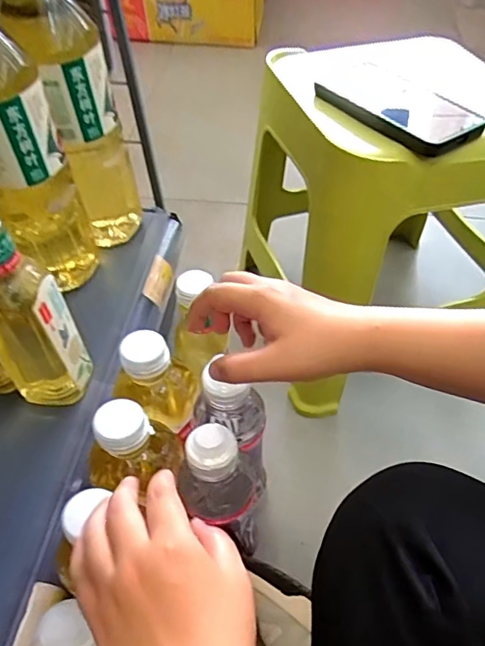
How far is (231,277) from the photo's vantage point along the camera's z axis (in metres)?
0.41

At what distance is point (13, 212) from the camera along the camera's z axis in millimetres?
552

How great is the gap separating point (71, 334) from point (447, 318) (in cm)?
32.2

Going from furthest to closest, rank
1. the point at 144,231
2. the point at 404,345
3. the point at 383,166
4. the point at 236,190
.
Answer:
the point at 236,190
the point at 144,231
the point at 383,166
the point at 404,345

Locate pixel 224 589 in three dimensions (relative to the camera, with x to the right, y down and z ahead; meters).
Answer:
(-0.010, 0.146, 0.258)

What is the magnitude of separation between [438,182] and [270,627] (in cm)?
44.1

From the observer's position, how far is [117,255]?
0.67m

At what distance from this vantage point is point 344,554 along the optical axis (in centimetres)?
32.5

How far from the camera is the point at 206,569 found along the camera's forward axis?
0.852 ft

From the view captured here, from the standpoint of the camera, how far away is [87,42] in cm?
55.7

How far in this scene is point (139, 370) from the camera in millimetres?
444

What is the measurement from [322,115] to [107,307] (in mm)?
323

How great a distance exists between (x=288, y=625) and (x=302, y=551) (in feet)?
0.41

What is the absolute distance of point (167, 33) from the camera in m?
1.42

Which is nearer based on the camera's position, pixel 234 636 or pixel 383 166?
pixel 234 636

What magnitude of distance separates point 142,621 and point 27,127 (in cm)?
42.7

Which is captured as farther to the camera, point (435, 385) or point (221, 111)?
point (221, 111)

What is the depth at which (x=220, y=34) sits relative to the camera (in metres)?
1.40

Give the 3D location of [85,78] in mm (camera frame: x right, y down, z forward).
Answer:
(-144, -222, 542)

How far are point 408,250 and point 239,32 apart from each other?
0.80 meters

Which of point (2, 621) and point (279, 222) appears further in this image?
point (279, 222)

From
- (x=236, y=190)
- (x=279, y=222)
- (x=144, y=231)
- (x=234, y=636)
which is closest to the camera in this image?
(x=234, y=636)

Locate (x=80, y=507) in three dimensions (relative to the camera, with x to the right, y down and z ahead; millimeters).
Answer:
(-109, 127, 339)
